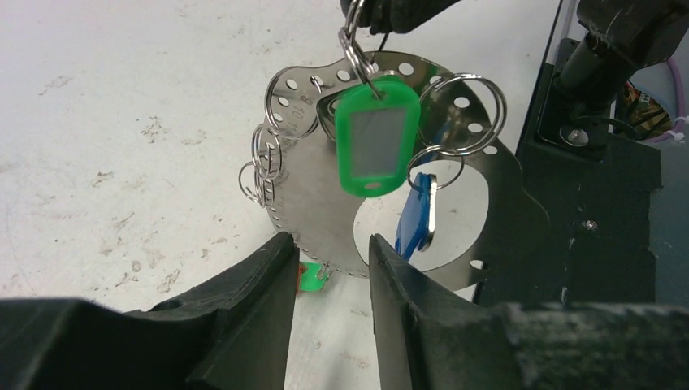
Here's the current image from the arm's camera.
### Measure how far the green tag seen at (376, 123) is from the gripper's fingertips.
6.1 centimeters.

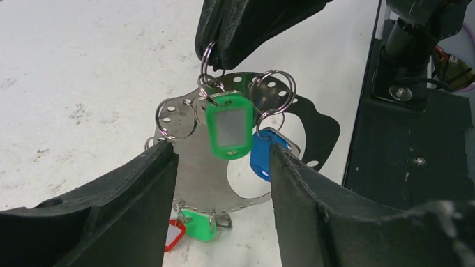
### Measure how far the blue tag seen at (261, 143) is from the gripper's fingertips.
2.1 centimeters.

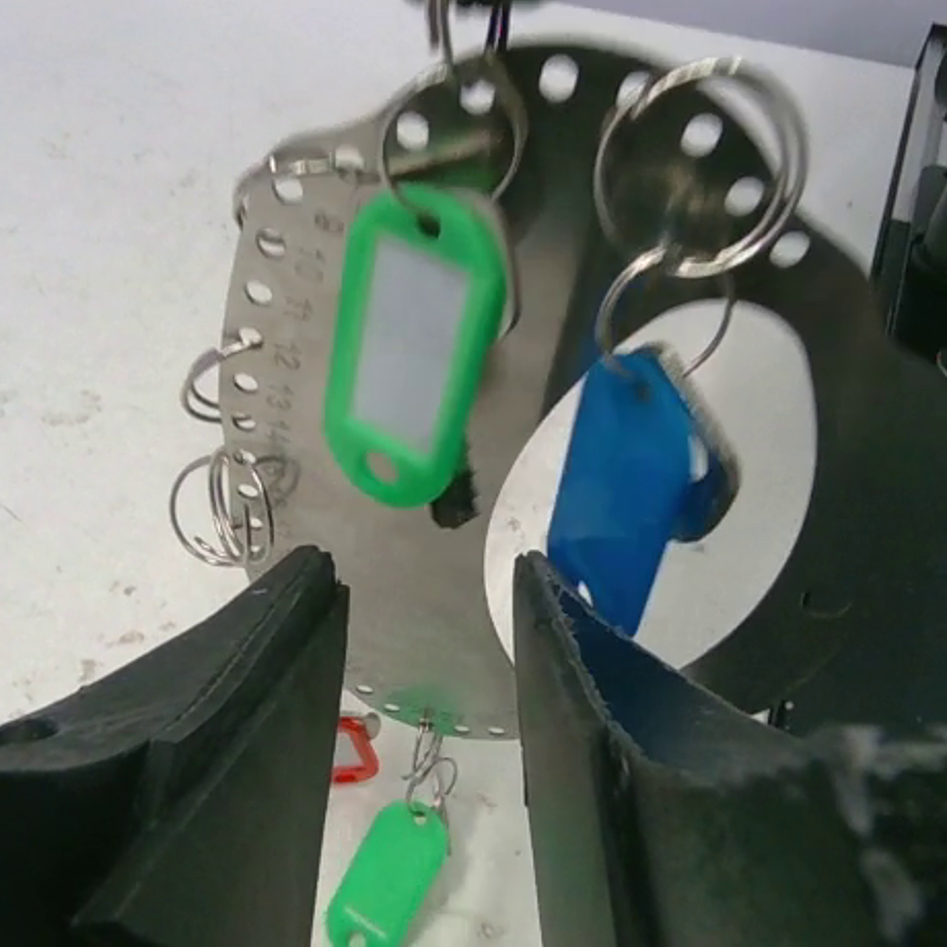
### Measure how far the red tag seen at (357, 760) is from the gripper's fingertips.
15.6 centimeters.

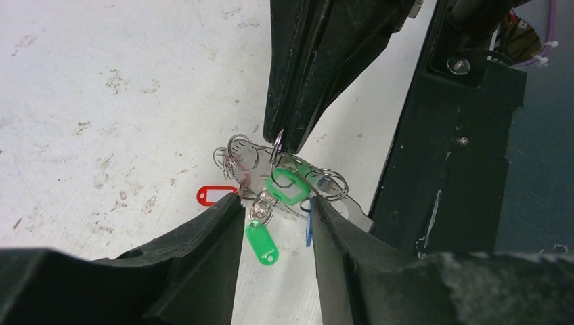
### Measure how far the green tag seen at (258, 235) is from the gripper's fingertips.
17.0 centimeters.

